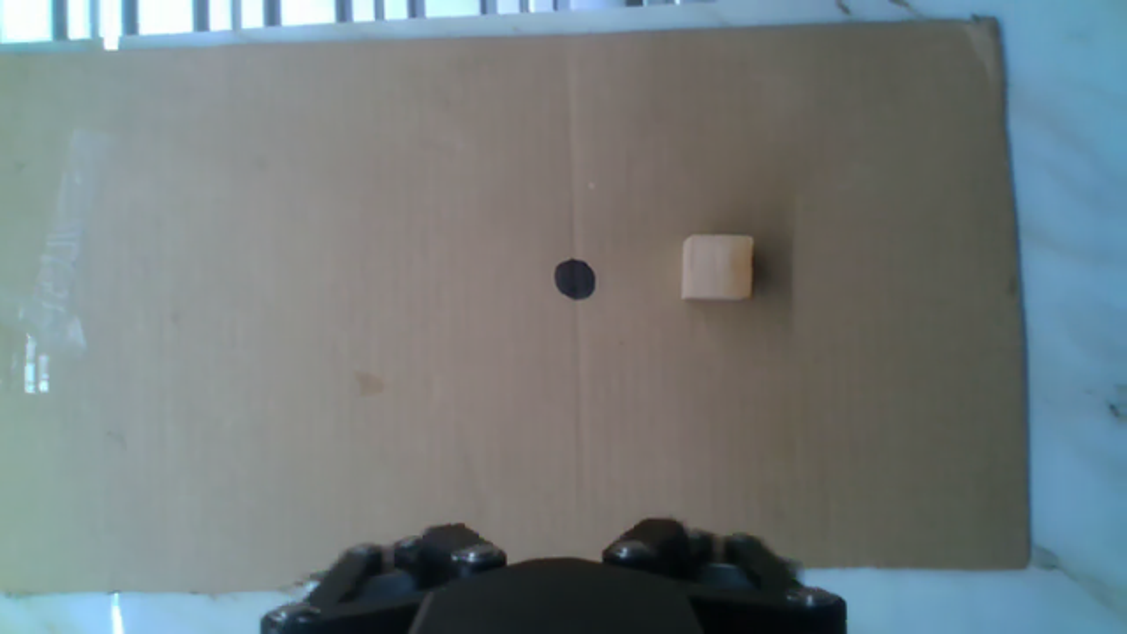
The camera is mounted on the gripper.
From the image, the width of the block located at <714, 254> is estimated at 3 centimetres.
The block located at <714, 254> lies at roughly 38 centimetres from the camera.
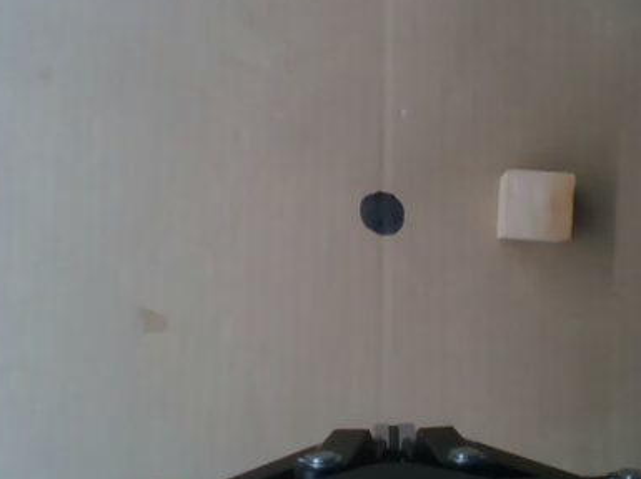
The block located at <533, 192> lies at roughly 33 centimetres from the camera.
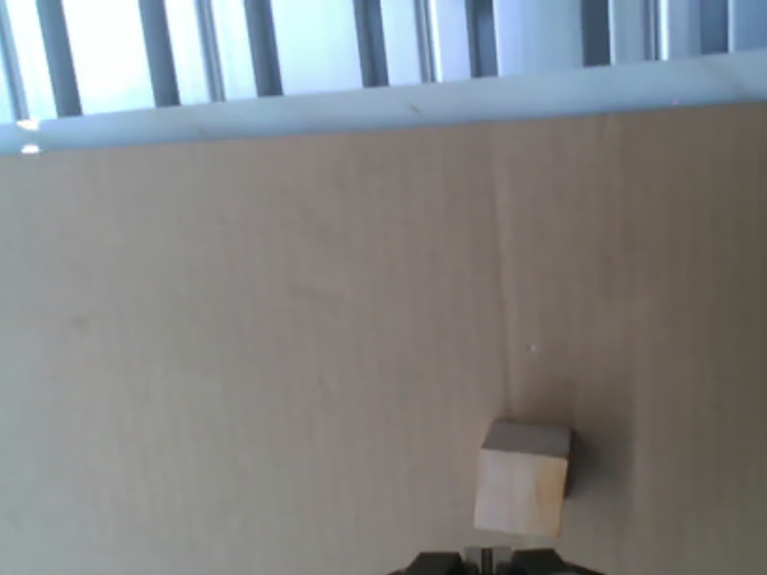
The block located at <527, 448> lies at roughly 29 centimetres from the camera.
